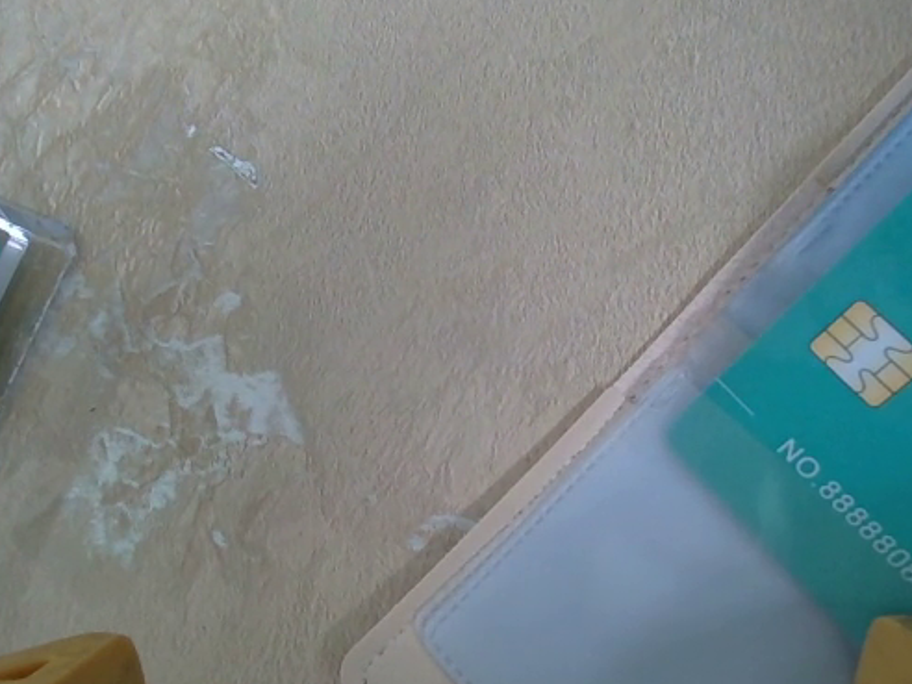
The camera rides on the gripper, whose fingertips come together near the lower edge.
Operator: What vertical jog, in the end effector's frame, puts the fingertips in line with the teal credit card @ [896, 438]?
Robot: Up 2.8 cm.
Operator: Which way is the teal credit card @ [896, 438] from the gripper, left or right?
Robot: Right.
